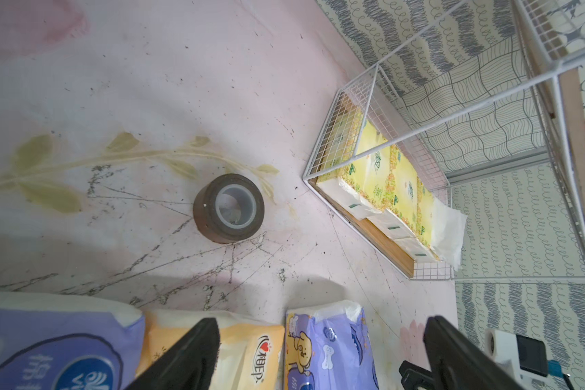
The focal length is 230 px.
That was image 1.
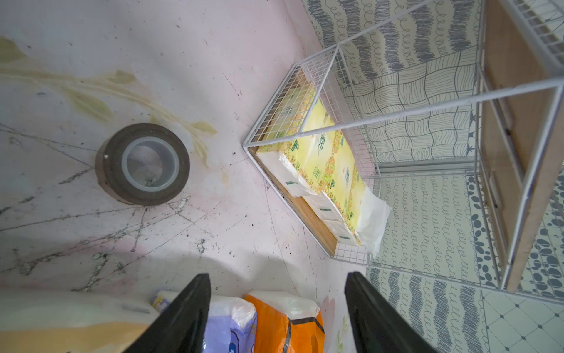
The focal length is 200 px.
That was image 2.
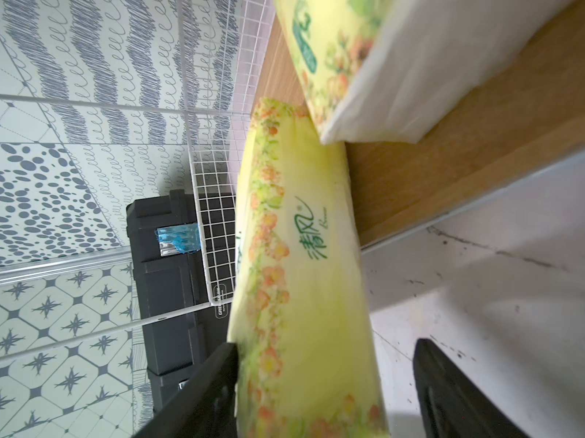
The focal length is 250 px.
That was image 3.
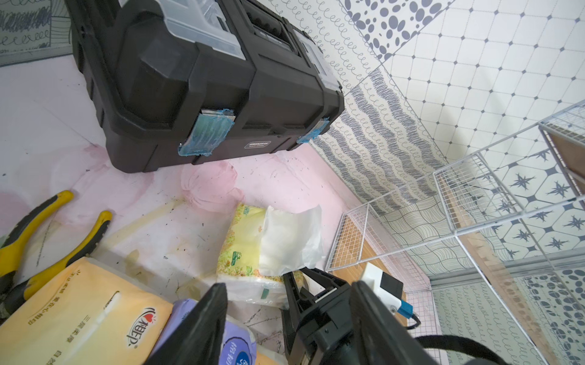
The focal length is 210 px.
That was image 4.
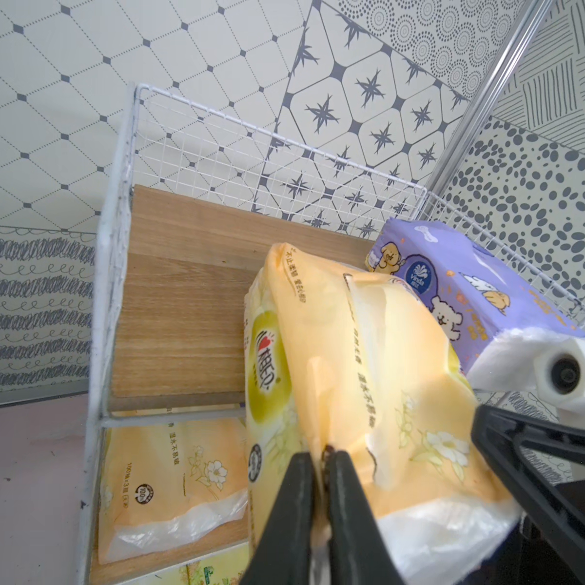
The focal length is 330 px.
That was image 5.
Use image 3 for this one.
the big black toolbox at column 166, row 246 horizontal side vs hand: left
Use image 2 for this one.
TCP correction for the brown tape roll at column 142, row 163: 0.108 metres left / 0.023 metres up
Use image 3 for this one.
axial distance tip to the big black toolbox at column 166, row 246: 0.290 metres
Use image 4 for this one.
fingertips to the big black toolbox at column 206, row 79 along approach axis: 0.142 metres
